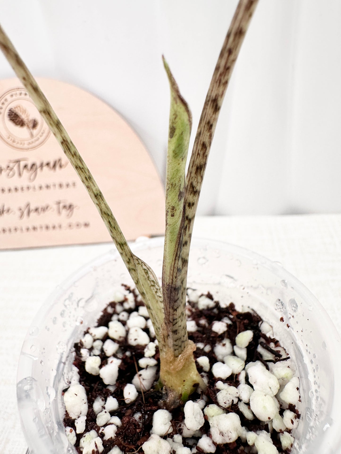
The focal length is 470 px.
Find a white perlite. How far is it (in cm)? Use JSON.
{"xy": [263, 380], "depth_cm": 14.3}
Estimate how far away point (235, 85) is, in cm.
20.7
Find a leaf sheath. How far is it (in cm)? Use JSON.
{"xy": [176, 219], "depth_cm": 11.2}
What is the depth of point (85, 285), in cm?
17.7
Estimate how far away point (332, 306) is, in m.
0.198
